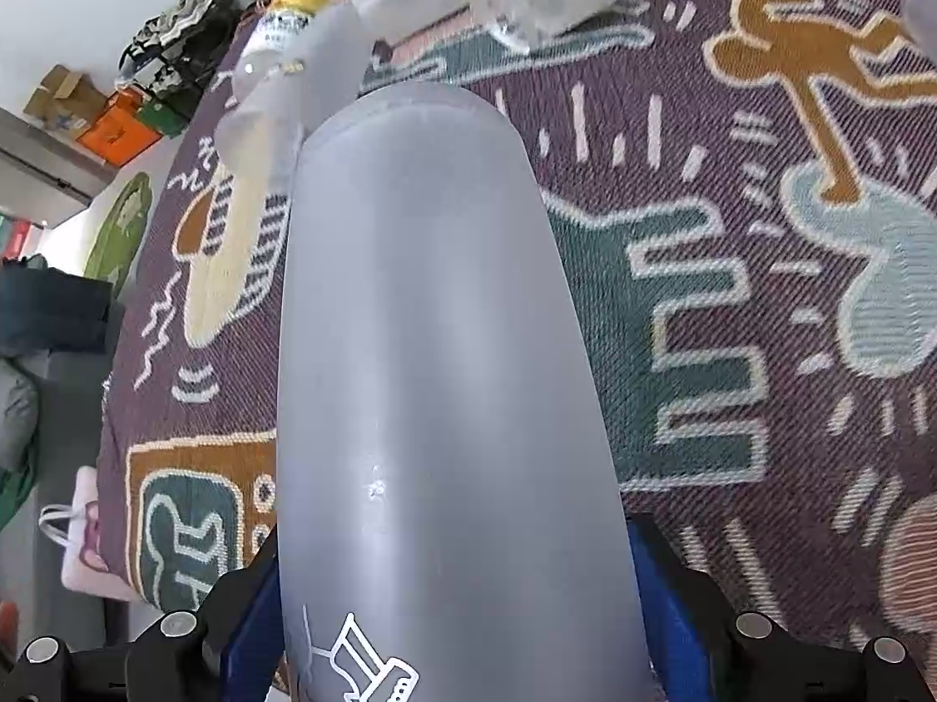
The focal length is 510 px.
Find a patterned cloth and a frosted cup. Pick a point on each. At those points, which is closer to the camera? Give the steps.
Patterned cloth: pixel (855, 378), depth: about 17.5 cm
Frosted cup: pixel (471, 683), depth: about 7.3 cm
Comparison: 7.3 < 17.5
Closer to the camera: frosted cup
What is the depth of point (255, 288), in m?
0.324
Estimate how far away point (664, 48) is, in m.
0.243
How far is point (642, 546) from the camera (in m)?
0.097
